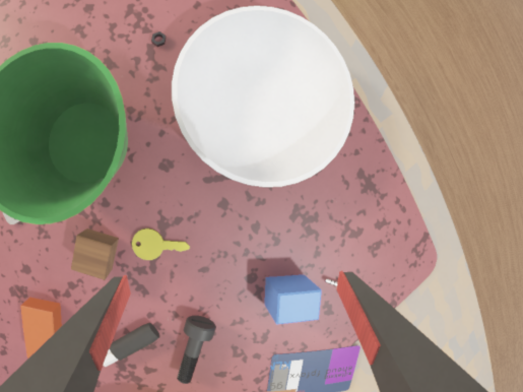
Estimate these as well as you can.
Question: Looking at this frame, how far are the fingertips from the nut? A rough figure will do.
Answer: 184 mm

Question: I want to touch the bowl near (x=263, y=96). How should I move, in my own frame? A rough figure will do.
Answer: right: 23 mm; up: 55 mm; forward: 140 mm

Question: The cup near (x=47, y=133): nearer than 87 mm to the end effector's fingertips? (Y/N)
Answer: N

Question: Tell me the sideways offset of the key near (x=153, y=244) relative to the end effector. A rough figure will do.
Answer: left: 55 mm

Question: Relative to the gripper, where exactly is the bolt near (x=197, y=335): left/right, above/below, ahead/behind? A rough figure will do.
Answer: left: 24 mm; down: 98 mm; forward: 69 mm

Question: What two moves in the plane at right angles to the fingers would put the TCP in line with the block near (x=291, y=299)? A rough figure will do.
Answer: right: 40 mm; down: 68 mm

